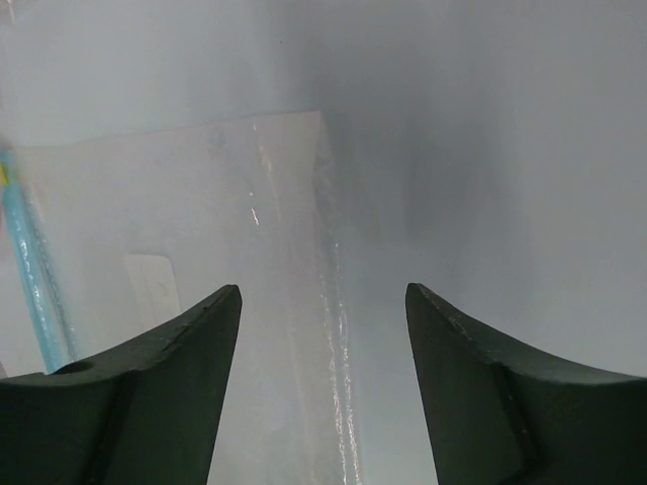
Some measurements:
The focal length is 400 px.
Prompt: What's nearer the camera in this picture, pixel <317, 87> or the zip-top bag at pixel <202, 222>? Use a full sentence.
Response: Depth-wise, of pixel <317, 87> and the zip-top bag at pixel <202, 222>, the nearer is pixel <317, 87>.

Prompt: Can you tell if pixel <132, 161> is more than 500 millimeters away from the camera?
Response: no

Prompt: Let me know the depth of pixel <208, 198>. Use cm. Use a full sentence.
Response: From the lens, pixel <208, 198> is about 20 centimeters away.

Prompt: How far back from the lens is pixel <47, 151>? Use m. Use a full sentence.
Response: Looking through the camera, pixel <47, 151> is about 0.25 meters away.

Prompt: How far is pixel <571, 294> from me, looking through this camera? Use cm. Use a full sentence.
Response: Measured from the camera, pixel <571, 294> is 14 centimeters away.

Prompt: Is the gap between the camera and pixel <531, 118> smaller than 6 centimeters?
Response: no

